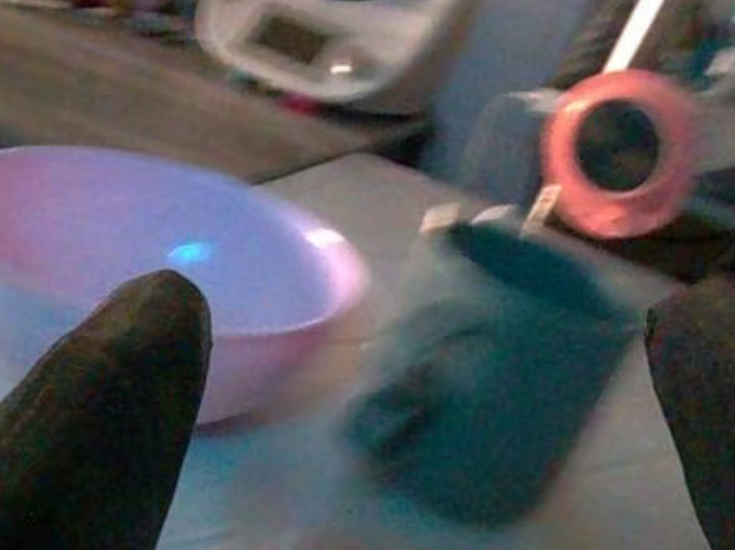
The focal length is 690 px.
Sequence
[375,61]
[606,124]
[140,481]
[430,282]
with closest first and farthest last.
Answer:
[140,481] → [430,282] → [606,124] → [375,61]

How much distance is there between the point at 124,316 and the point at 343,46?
77.5cm

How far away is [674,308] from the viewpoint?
0.092 meters

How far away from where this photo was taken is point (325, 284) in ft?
0.826

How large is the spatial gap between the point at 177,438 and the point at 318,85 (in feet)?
2.451

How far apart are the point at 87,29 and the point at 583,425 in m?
0.882

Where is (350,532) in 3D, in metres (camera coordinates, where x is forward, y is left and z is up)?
(0.202, 0.005, -0.075)

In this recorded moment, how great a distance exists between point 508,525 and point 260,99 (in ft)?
2.205

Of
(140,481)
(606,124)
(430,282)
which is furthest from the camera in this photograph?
(606,124)

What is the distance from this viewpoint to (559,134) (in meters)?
0.609

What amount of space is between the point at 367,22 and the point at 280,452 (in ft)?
2.266

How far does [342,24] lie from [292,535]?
2.400 ft

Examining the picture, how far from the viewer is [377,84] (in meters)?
0.771

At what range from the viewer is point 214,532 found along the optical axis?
18.7cm

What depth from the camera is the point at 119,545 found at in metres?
0.073

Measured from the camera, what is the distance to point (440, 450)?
0.216 m

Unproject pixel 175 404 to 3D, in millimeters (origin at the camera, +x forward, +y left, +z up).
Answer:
(86, 24, -16)

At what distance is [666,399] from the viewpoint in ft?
0.306

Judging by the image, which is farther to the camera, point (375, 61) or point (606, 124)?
point (375, 61)

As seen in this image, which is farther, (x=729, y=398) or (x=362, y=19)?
(x=362, y=19)

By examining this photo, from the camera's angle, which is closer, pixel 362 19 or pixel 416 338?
pixel 416 338

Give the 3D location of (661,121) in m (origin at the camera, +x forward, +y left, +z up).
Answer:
(0.576, -0.249, 0.130)

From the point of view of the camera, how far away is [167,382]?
83 mm
